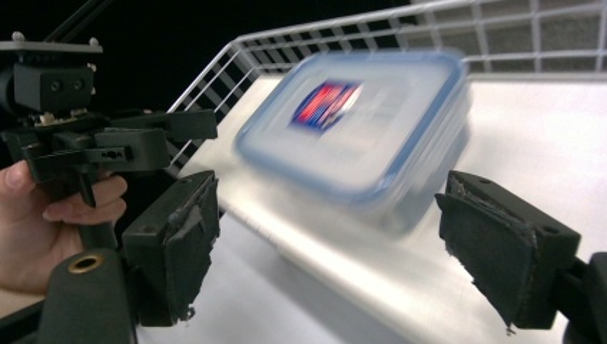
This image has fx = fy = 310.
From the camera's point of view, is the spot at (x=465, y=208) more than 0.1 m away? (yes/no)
no

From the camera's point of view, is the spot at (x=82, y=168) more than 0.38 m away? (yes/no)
no

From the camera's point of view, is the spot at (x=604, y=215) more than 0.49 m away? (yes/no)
no

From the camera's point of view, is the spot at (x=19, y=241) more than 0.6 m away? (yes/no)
no

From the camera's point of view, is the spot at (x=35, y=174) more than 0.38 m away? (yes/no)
no

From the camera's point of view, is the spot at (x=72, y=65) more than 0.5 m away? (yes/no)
no

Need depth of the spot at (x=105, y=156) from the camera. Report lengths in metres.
0.198

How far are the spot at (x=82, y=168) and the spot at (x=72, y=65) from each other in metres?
0.081

